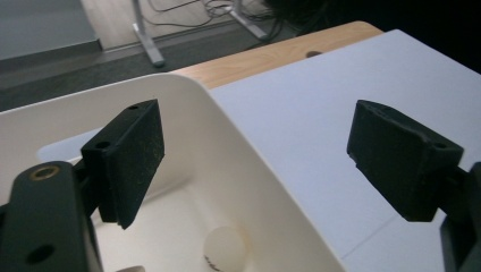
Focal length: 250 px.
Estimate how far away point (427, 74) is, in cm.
49.5
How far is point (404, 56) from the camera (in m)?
0.532
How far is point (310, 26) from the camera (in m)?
1.602
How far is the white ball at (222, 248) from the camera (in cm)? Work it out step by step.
Physical size ~ 4.1 cm
Edges: (203, 248), (246, 248)
Size in pixels = 246 - 203 = 43 px
Depth = focal length * physical size / size in pixels = 250 * 4.1 / 43 = 23.8 cm
